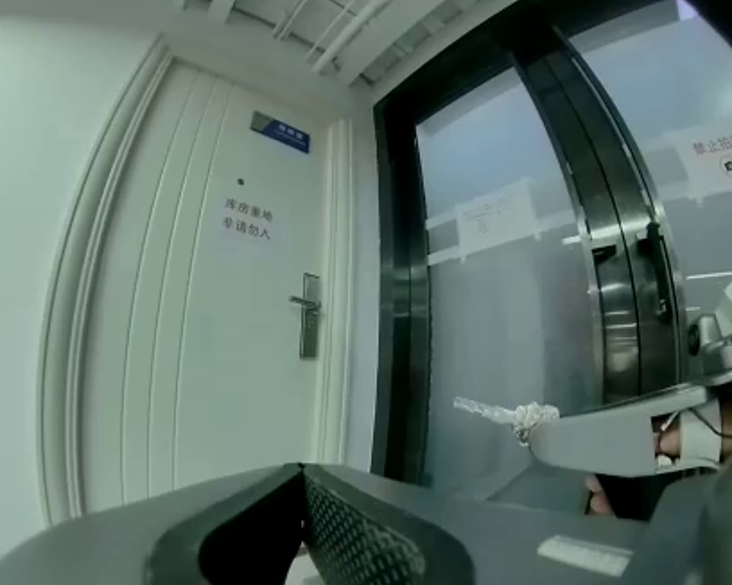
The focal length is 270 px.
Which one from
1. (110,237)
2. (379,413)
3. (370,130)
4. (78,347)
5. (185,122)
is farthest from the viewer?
(370,130)

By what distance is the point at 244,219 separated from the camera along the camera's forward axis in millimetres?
896

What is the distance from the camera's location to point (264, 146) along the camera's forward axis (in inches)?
40.14

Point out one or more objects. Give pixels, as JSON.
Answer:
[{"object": "key", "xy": [510, 413]}]

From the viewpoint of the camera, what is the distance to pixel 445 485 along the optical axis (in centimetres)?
92.2

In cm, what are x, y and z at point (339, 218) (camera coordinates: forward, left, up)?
(116.5, 10.5, 32.1)

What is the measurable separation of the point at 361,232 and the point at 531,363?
852 millimetres

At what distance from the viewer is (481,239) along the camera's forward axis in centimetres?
109.3

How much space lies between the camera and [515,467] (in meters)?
0.78

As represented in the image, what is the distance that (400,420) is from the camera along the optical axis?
110.5 cm

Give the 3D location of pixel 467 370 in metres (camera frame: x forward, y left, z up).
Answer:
(1.014, -0.395, -0.286)

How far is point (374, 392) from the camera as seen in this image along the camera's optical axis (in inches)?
44.25

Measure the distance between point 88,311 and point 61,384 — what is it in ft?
0.70

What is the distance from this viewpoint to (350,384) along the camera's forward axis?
3.413ft

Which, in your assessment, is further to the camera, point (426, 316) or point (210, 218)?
point (426, 316)

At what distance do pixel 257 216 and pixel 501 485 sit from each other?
50.90 inches

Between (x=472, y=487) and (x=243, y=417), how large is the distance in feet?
2.87

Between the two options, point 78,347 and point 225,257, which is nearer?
point 78,347
